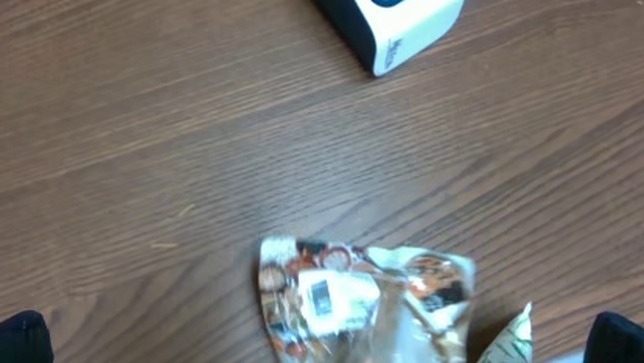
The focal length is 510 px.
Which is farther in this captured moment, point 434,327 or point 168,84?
point 168,84

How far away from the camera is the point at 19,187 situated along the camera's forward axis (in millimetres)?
354

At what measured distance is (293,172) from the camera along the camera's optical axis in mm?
379

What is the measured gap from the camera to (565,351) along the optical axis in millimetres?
370

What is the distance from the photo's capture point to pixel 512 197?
1.293 ft

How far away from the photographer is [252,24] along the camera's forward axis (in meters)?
0.405

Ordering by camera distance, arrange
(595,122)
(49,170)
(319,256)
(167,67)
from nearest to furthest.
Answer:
(319,256)
(49,170)
(167,67)
(595,122)

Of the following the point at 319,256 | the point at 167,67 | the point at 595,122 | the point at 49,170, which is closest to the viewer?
the point at 319,256

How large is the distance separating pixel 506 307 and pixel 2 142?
38.6 centimetres

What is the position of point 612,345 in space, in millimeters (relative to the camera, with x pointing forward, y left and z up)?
(89, -50, -28)

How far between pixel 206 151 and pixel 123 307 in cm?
12.2

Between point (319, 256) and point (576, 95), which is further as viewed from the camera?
point (576, 95)

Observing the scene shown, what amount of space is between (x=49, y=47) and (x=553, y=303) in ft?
1.402

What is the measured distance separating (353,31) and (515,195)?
0.177 metres

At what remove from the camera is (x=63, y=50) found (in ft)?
1.252

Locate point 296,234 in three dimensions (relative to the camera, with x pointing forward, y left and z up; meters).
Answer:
(0.369, 0.019, -0.038)

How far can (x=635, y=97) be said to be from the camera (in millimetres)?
429

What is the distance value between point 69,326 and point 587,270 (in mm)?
374

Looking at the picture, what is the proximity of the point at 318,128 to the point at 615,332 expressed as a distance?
31.3 cm

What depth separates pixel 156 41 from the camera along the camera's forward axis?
392 millimetres

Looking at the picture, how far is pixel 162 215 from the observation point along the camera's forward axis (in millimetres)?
361

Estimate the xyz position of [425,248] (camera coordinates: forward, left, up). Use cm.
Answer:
(37.6, -7.6, -4.9)

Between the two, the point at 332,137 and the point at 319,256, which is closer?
the point at 319,256
